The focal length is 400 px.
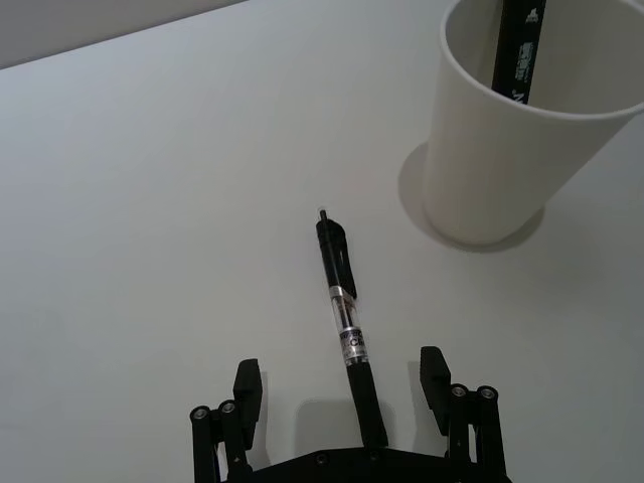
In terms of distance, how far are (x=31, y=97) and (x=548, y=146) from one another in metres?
0.374

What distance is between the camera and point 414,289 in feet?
0.738

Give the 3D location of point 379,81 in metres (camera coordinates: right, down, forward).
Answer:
(0.046, -0.126, 0.322)

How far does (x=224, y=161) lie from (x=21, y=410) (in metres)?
0.181

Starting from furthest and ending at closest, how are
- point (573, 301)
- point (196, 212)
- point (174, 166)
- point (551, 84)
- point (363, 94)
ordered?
1. point (363, 94)
2. point (174, 166)
3. point (196, 212)
4. point (573, 301)
5. point (551, 84)

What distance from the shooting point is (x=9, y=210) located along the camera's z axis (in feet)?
0.857

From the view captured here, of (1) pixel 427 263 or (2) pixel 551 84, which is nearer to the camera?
(2) pixel 551 84

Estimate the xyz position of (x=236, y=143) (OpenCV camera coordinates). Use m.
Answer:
(-0.063, -0.067, 0.287)

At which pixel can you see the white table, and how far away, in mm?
(152, 201), 262 mm

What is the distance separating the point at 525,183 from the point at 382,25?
0.856 feet

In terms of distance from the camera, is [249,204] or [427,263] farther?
[249,204]

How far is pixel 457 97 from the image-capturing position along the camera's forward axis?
0.150 meters

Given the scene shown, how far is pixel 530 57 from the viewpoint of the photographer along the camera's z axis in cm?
16.9

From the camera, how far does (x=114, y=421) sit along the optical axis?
195mm

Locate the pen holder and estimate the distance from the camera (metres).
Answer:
[503, 151], 0.155 metres

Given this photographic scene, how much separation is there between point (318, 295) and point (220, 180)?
10.7 cm

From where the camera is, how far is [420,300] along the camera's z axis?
221 millimetres

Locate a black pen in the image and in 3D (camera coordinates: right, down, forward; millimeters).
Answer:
(342, 292), at (10, 31, 214)

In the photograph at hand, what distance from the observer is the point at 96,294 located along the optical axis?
229mm

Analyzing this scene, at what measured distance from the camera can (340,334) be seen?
208 mm
